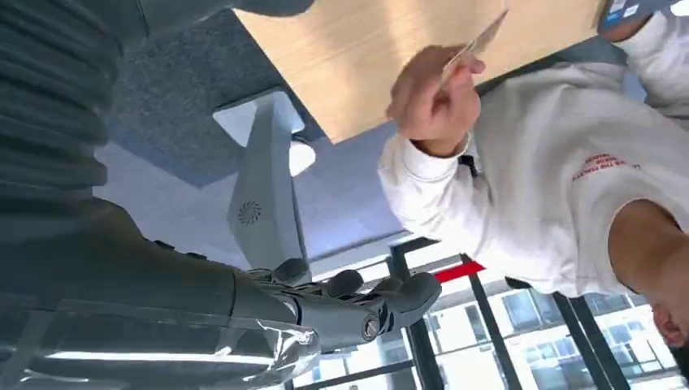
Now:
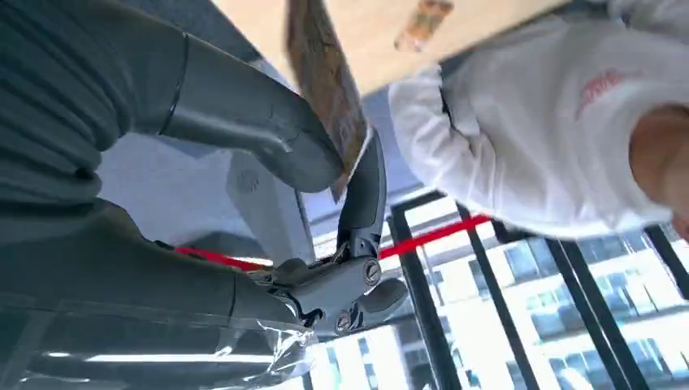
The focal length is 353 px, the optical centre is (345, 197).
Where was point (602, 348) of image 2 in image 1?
out of view
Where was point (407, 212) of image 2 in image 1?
[406, 253]
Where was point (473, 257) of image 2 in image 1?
[472, 304]
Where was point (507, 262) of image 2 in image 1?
[505, 309]
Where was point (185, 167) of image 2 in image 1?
[184, 196]
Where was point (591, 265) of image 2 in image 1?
[597, 317]
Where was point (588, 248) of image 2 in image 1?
[590, 300]
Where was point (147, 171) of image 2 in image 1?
[145, 197]
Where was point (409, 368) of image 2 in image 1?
out of view
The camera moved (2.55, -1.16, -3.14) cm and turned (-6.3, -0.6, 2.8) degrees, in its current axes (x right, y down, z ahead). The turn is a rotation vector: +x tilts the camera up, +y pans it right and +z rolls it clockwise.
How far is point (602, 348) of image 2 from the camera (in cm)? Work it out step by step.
Match in image 1: out of view, so can't triangulate
Estimated depth ≈ 262.0 cm
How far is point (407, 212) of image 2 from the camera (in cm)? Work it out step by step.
Match in image 1: (406, 253)
Lens distortion: small
Corrected for the turn = (406, 253) rotated by (6.3, 0.6, -2.8) degrees = (411, 211)
Disparity in x = 411 − 407 = 4 px, too small to triangulate
Estimated depth ≈ 367.6 cm
